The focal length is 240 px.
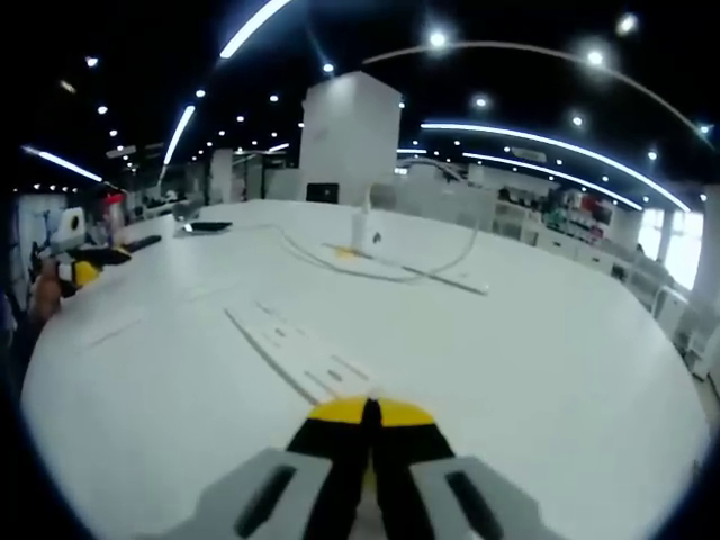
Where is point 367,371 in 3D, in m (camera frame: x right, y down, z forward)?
(0.001, 0.056, 0.150)

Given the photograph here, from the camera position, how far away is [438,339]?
0.189 m

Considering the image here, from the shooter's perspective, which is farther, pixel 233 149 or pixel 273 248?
pixel 233 149

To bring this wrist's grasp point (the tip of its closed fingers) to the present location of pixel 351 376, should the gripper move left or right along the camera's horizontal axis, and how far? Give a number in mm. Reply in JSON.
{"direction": "left", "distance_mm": 21}

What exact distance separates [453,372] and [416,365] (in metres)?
0.028

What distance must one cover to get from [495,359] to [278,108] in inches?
200.60

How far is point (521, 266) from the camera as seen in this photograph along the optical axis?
446 millimetres

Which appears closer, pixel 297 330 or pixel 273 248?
pixel 297 330

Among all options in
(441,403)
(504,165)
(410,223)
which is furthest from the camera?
(504,165)

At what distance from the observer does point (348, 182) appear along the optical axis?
9.496 feet

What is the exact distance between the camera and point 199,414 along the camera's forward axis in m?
0.096

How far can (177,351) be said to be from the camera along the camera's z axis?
13.6 cm

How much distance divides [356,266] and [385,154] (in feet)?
11.235

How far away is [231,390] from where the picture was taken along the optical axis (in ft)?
0.388

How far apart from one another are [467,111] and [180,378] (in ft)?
16.266

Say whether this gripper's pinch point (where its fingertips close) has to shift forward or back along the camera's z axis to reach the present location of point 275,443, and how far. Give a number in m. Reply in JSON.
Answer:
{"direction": "back", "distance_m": 0.035}

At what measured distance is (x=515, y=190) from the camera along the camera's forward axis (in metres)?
4.030

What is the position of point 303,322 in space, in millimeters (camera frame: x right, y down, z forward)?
(-54, 30, 196)

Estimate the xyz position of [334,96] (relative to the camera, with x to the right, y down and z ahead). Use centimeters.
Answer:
(-43.8, -266.4, 249.9)

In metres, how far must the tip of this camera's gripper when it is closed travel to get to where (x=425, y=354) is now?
0.054

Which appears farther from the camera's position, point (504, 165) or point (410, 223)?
point (504, 165)

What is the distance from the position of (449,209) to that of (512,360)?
948 mm

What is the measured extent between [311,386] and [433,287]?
8.12 inches

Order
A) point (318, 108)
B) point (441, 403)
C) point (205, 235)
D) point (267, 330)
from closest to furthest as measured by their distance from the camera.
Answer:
point (441, 403), point (267, 330), point (205, 235), point (318, 108)

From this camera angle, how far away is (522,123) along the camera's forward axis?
9.457 ft

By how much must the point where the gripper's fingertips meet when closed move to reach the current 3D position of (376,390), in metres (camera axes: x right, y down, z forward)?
(-0.005, 0.008, 0.007)

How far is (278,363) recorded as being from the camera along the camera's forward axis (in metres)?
0.147
